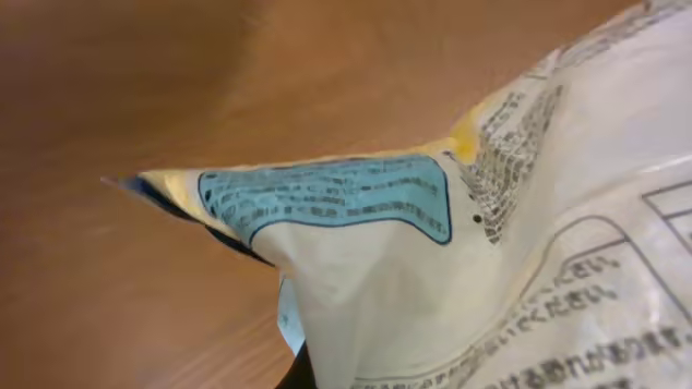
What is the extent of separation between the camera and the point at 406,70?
0.865 feet

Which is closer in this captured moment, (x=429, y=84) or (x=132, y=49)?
(x=132, y=49)

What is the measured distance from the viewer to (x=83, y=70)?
224 millimetres

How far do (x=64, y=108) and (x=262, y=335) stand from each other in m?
0.197

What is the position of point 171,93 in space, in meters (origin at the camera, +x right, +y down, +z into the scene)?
(-0.116, -0.068, 0.235)

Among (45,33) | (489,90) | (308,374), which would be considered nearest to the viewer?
(308,374)

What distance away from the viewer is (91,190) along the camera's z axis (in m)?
0.228

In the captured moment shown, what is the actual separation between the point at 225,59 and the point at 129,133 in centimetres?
8.0

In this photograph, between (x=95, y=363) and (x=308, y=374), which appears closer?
(x=308, y=374)

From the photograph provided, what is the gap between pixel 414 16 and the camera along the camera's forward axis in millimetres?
263

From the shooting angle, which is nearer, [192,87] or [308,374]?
[308,374]

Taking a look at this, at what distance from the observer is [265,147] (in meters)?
0.247

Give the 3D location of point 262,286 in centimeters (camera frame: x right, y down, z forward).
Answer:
(-5.9, 6.4, 24.9)

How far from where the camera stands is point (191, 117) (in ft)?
0.778

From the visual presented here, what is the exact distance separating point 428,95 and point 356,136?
64 millimetres

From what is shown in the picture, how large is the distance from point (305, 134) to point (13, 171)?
0.183 metres

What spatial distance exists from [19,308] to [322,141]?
0.222m

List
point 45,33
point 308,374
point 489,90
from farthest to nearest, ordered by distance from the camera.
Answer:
point 489,90 → point 45,33 → point 308,374

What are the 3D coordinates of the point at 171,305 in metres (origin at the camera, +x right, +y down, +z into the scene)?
(-0.118, 0.075, 0.238)

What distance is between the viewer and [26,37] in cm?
21.8

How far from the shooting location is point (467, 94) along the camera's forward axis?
27.3cm

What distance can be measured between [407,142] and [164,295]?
202 millimetres

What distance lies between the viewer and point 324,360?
67 mm
